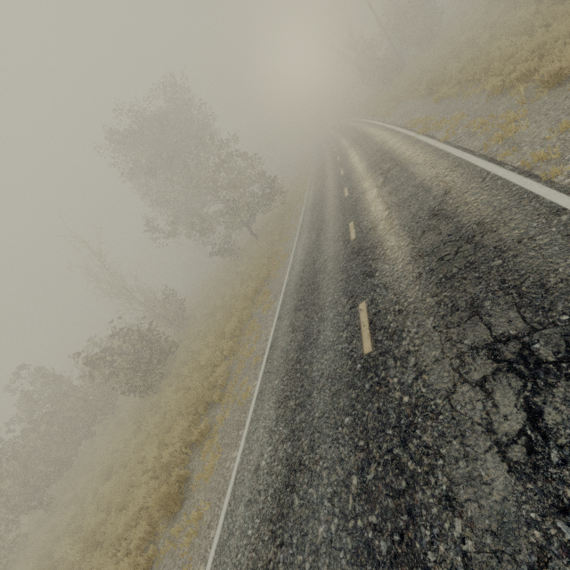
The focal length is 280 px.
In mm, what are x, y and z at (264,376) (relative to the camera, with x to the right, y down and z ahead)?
(-574, 2505, 7820)

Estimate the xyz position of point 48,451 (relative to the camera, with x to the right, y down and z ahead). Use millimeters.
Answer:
(-15647, 10991, 18859)

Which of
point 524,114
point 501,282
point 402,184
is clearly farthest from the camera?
point 402,184

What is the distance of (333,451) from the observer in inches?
169

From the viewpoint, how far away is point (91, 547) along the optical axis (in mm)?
8930

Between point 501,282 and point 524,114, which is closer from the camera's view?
point 501,282

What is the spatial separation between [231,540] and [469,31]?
27387mm

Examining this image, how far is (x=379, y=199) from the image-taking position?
9930 millimetres

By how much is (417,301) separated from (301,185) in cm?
2815

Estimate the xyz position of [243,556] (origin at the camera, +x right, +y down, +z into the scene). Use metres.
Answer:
(-0.63, 4.11, 4.32)

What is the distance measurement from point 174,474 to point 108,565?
8.56 ft

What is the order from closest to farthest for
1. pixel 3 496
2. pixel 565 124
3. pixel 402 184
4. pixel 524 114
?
pixel 565 124 < pixel 524 114 < pixel 402 184 < pixel 3 496

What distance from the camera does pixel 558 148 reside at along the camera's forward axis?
17.6ft

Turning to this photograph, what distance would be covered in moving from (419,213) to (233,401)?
7381 millimetres

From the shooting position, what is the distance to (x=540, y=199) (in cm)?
470

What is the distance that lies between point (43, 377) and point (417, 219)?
2440cm

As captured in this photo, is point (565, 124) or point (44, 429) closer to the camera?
point (565, 124)

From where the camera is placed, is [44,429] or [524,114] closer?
[524,114]

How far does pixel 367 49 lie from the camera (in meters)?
34.2

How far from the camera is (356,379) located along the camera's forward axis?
4906 mm

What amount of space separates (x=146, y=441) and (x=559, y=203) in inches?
578

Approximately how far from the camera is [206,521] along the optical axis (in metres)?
5.86

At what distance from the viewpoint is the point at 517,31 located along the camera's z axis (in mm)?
11133
